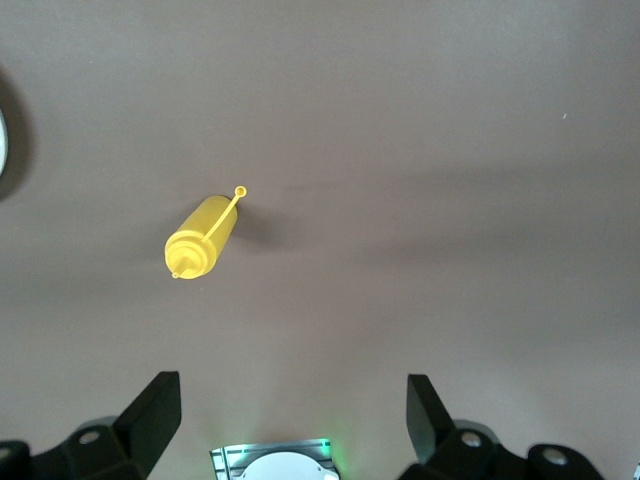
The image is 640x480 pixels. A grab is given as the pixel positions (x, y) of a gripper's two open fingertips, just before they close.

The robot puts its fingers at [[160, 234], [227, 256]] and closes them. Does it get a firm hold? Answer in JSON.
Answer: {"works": true}

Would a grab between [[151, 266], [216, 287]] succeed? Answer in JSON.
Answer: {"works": false, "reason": "slips"}

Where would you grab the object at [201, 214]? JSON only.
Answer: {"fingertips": [[183, 212], [230, 231]]}

